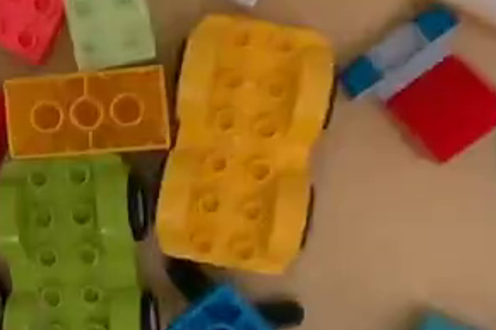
- Would the centre of the photo get closer to the shallow tan tray @ (428, 233) if the shallow tan tray @ (428, 233) were nudged slightly rightward?
1. yes 2. no
- 2.
- In standard image coordinates, is the x value of the rectangular orange plastic brick @ (89, 111) less than half the image width?
1. no 2. yes
- 2.
